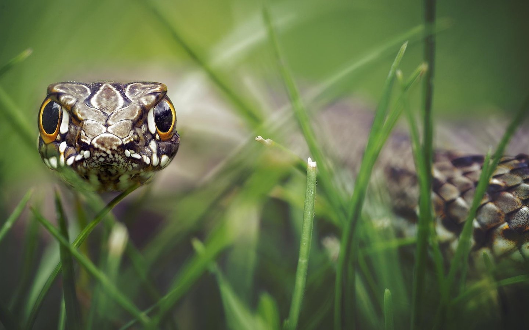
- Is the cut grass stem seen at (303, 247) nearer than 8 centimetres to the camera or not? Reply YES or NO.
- YES
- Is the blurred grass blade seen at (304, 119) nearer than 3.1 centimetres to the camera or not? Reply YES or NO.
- NO
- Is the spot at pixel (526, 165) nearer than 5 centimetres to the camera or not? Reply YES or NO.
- NO
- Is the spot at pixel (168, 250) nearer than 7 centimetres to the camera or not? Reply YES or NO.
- NO
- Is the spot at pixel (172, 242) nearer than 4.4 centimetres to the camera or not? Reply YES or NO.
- NO
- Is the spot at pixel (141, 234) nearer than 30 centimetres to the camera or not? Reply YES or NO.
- YES
